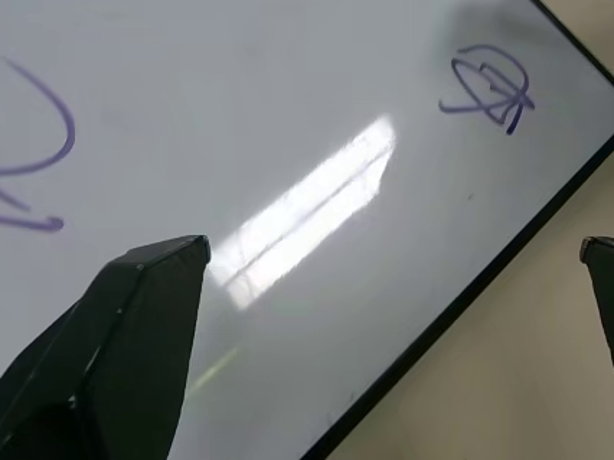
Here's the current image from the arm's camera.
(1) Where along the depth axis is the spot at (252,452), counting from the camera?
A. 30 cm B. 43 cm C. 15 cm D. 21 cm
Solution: C. 15 cm
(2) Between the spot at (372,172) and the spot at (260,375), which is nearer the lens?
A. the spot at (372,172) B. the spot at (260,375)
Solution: B. the spot at (260,375)
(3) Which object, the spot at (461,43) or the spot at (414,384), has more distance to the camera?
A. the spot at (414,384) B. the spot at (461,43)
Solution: B. the spot at (461,43)
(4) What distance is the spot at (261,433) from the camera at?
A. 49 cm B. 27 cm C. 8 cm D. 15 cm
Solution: D. 15 cm
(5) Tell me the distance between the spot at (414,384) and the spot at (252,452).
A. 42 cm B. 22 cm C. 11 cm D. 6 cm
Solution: D. 6 cm
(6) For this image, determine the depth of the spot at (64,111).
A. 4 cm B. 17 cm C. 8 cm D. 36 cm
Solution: B. 17 cm
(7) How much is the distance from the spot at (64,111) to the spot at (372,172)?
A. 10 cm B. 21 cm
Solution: A. 10 cm
